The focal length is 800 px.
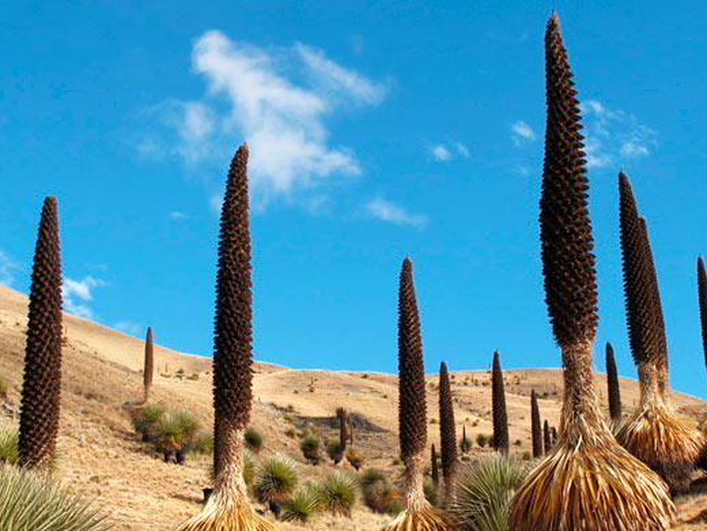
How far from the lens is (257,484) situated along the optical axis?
88.6 feet

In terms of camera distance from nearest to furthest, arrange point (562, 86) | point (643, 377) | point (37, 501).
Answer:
point (37, 501) → point (562, 86) → point (643, 377)

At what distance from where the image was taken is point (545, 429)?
1565 inches

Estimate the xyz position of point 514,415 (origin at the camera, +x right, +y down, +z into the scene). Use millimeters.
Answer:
(15544, 14517, 77579)

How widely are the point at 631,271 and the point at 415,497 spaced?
9391mm

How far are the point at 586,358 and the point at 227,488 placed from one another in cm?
602

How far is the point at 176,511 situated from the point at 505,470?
11573mm

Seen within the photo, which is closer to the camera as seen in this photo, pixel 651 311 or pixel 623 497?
pixel 623 497

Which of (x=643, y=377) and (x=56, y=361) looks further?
(x=643, y=377)

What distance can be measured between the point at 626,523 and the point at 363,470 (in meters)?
37.2

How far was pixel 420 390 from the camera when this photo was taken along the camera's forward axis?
1619 centimetres

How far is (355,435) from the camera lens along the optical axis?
58.4m

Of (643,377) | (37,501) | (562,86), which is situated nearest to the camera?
(37,501)

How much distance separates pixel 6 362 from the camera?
124 feet

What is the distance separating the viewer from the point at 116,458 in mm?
30079

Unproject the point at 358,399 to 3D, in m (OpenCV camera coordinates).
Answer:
(0.44, 12.86, 76.61)

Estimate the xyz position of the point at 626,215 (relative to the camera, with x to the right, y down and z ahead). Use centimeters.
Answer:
(726, -132, 2150)

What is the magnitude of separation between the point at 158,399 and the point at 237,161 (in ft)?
105

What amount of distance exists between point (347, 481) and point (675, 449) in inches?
562

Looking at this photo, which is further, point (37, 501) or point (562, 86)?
point (562, 86)

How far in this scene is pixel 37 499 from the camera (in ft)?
23.4

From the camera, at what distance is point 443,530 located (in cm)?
1412

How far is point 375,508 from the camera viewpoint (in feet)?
107
